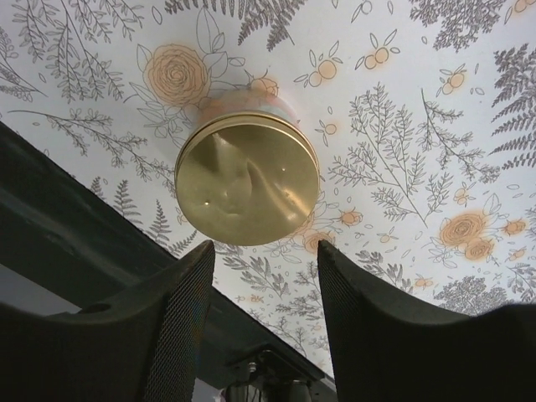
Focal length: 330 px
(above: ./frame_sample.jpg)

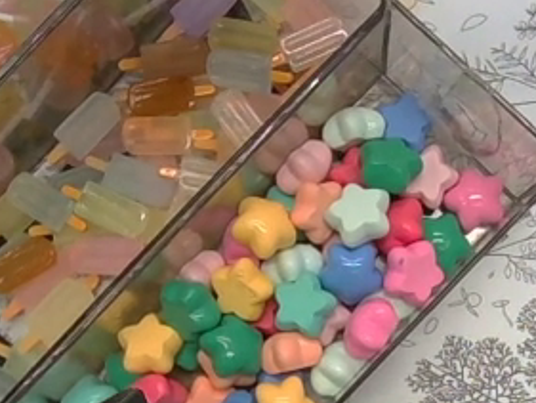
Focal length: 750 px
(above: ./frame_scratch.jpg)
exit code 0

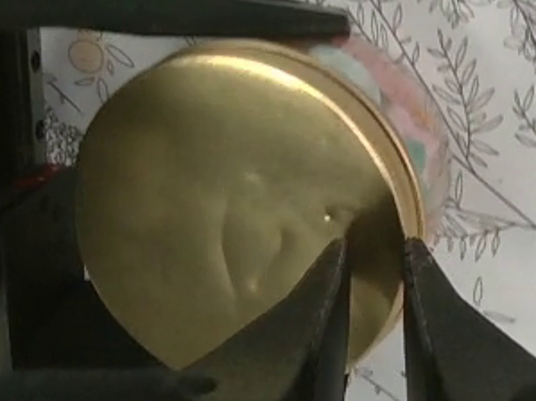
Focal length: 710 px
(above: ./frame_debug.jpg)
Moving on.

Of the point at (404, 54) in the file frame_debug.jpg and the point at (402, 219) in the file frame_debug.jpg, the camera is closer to the point at (402, 219) in the file frame_debug.jpg.
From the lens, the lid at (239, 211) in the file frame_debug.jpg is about 0.16 meters away.
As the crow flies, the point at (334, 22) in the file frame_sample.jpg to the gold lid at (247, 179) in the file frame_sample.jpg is 0.11 meters.
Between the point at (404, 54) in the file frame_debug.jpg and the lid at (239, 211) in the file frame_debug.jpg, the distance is 0.08 meters.
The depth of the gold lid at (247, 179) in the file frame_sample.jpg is 0.18 meters.
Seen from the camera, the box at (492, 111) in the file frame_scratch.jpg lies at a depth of 0.24 meters.
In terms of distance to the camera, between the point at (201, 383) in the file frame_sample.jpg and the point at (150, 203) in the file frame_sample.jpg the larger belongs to the point at (201, 383) in the file frame_sample.jpg.
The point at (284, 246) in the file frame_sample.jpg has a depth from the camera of 0.31 meters.
